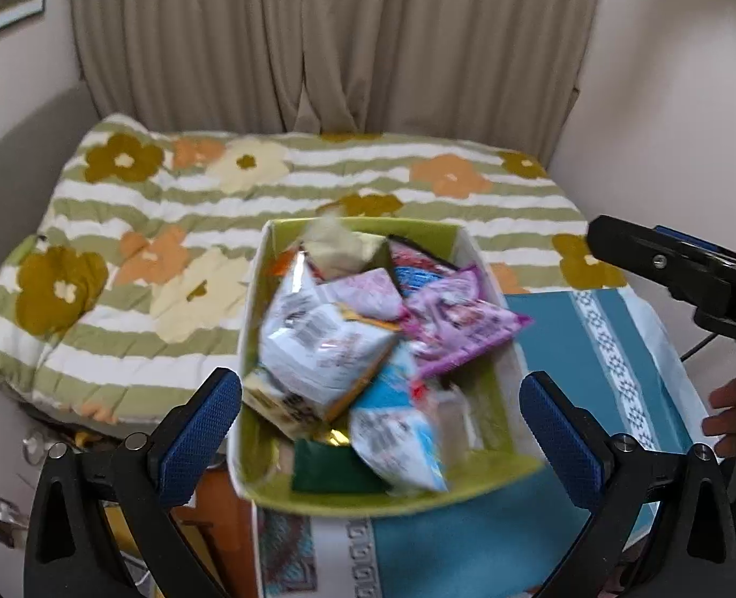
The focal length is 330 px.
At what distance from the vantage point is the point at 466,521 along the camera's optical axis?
0.31 metres

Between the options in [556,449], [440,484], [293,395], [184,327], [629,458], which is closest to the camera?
[629,458]

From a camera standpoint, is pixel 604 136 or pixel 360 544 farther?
pixel 604 136

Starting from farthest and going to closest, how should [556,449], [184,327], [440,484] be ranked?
[184,327]
[440,484]
[556,449]

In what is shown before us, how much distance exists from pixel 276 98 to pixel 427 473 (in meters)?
1.32

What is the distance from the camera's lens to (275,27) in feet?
2.76

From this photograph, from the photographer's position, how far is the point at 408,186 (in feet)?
3.46

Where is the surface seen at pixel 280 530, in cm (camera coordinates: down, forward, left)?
(25.7, 29.0, 9.8)

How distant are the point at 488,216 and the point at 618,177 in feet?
2.08

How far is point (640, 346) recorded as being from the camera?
481 millimetres

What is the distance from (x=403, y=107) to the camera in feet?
4.02

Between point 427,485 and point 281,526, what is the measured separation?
0.20 meters

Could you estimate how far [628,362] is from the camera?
46.0 cm

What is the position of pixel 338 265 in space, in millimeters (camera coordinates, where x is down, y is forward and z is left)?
(-37, 366, 33)

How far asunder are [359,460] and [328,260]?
21.3cm

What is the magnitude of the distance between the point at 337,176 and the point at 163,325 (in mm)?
725

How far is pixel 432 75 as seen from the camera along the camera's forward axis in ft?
3.68

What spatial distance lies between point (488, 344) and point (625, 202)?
1167mm

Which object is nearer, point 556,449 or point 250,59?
point 556,449

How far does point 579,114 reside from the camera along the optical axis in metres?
1.11

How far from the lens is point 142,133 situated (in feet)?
3.00

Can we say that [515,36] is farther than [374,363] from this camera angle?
Yes

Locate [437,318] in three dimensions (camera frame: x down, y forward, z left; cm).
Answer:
(1.9, 31.1, -6.6)
